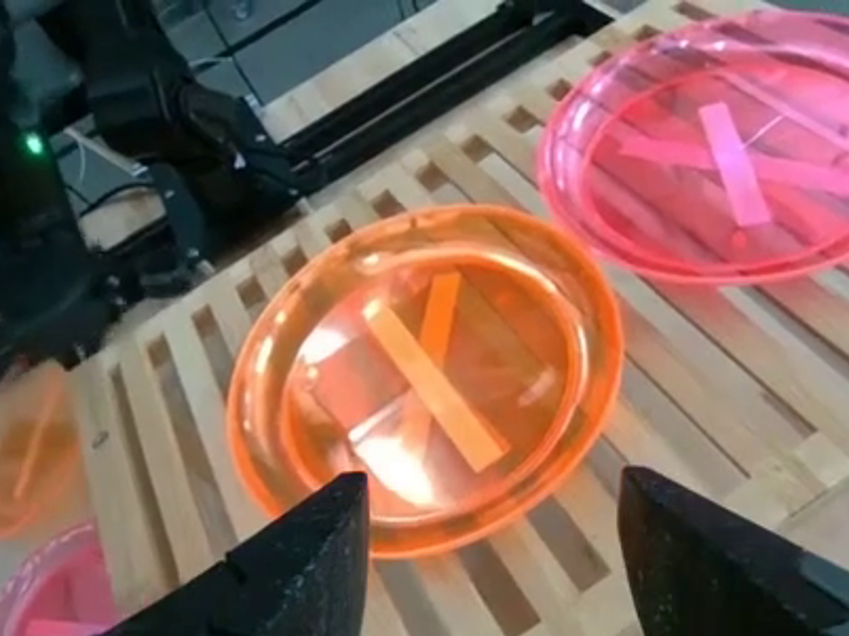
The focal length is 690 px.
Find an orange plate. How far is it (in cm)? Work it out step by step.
Pixel: (541, 364)
Opposite edges: (318, 487), (568, 237)
Apparent span = sqrt((568 - 318)^2 + (487 - 237)^2) = 354 px
Physical span: about 13.8 cm
Depth = focal length * physical span / apparent span = 690 * 13.8 / 354 = 26.9 cm
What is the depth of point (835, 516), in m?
0.360
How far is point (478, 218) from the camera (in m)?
0.296
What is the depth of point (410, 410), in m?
0.268
